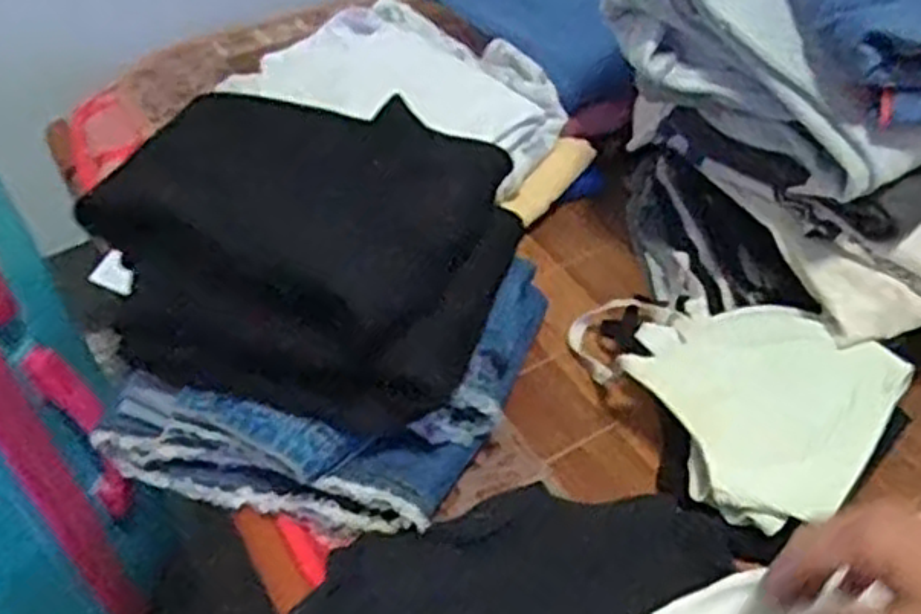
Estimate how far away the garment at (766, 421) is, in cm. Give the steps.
Endpoints: (622, 370), (914, 370)
True span ≈ 19.4 cm
Apparent span = 914 − 622 = 292 px
Focal length ≈ 940 px
Distance = focal length × true span ÷ apparent span = 940 × 19.4 ÷ 292 = 62.5 cm
